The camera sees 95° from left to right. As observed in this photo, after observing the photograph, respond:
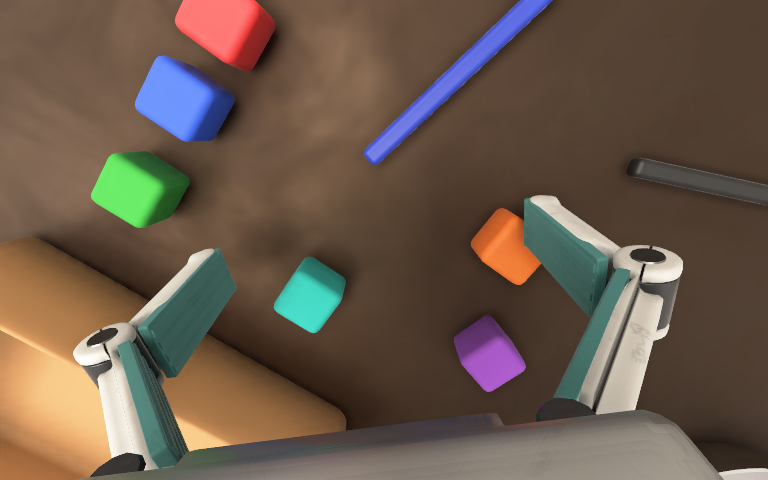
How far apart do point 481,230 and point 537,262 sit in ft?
0.110

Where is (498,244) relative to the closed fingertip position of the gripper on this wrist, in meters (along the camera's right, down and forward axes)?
(0.061, 0.000, 0.001)

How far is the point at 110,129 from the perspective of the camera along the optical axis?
0.184m

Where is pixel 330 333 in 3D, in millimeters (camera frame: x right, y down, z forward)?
(-33, 58, 219)

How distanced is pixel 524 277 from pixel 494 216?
3.5 cm

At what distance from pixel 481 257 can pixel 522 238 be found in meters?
0.021

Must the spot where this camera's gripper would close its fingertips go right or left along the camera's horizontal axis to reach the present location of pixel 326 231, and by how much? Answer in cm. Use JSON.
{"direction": "left", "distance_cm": 2.7}

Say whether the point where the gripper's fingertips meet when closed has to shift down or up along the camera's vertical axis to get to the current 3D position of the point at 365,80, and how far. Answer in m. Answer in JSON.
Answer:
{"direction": "up", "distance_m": 0.082}

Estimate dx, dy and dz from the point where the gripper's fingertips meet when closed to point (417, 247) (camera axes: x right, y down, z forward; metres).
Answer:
(0.025, 0.002, 0.030)

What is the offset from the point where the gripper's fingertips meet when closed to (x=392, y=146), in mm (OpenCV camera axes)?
(10, -49, 5)

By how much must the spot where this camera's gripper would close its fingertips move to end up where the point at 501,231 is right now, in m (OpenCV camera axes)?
(0.063, -0.007, 0.001)

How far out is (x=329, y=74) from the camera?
0.177 metres

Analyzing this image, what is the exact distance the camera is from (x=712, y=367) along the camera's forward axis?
8.90 inches

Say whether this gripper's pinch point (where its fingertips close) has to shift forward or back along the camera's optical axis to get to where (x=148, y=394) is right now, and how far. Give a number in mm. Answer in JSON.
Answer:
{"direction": "back", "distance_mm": 81}

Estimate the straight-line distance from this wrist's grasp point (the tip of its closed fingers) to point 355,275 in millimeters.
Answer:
41

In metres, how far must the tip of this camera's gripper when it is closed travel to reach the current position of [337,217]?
0.036

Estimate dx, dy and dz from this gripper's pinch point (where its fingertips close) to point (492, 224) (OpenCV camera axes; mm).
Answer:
(62, -11, 14)

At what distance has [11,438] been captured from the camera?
237mm

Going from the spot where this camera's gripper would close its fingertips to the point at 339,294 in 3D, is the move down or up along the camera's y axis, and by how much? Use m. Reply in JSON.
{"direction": "down", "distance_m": 0.026}

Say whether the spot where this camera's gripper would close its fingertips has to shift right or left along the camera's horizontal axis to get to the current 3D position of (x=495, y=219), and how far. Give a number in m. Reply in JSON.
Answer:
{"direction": "right", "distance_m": 0.064}
